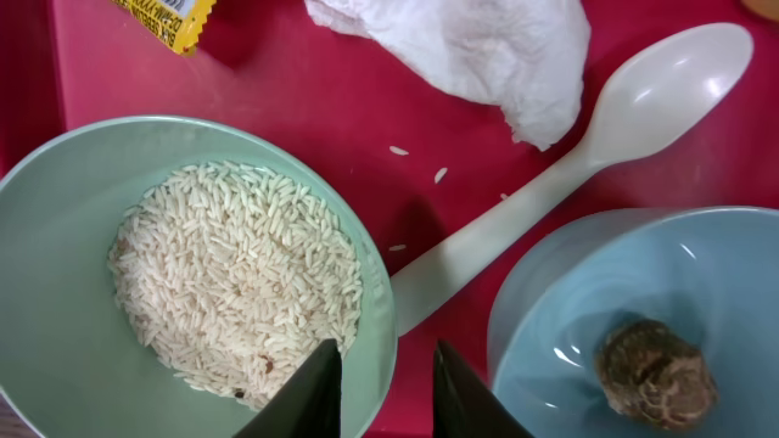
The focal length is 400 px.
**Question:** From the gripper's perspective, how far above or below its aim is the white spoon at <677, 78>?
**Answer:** Target offset 0.06 m up.

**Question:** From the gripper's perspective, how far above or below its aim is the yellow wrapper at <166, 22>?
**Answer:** Target offset 0.07 m up.

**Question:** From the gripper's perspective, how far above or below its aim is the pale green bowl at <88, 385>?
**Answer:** Target offset 0.04 m down.

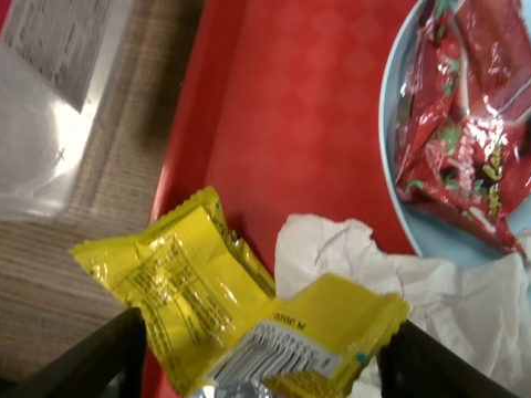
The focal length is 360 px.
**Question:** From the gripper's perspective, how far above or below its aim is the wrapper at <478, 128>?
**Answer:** Target offset 0.03 m up.

